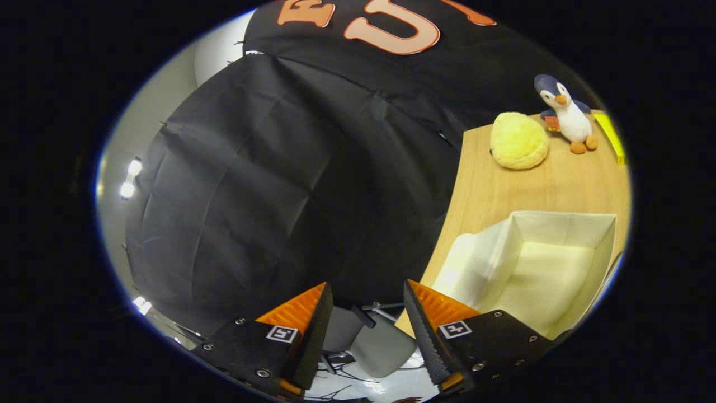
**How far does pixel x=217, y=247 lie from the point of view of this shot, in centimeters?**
Somewhere near 57.6 centimeters.

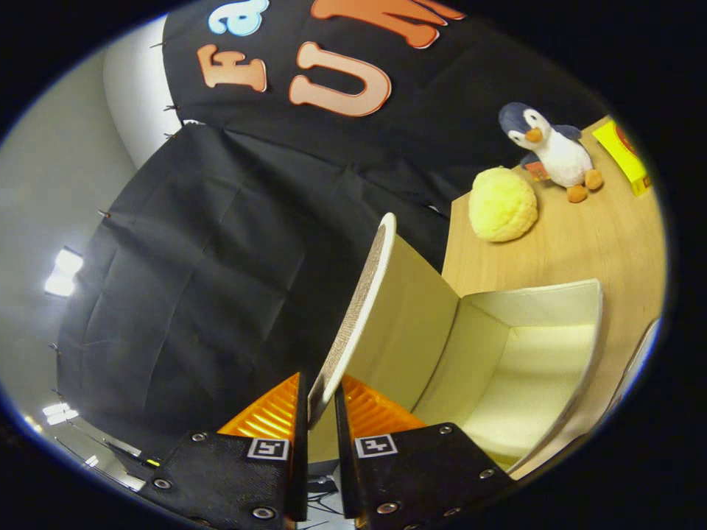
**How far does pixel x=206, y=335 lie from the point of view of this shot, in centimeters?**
Somewhere near 72.1 centimeters.

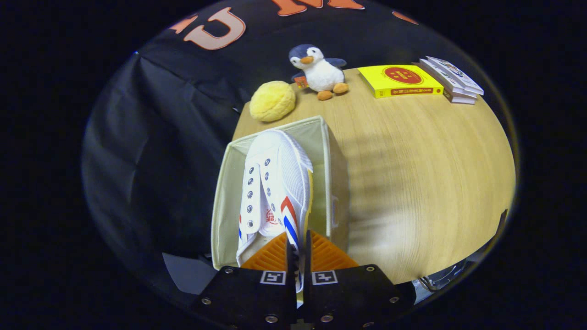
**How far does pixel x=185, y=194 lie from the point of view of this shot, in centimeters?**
Somewhere near 68.6 centimeters.

